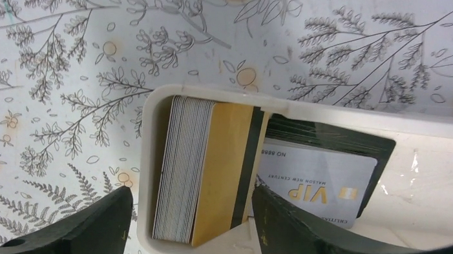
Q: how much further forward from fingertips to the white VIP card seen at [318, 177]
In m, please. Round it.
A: approximately 0.03 metres
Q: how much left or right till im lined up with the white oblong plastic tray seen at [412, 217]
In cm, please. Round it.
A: right 17 centimetres
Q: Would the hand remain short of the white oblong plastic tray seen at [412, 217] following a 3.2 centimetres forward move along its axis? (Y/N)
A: N
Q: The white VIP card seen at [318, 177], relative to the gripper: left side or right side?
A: right
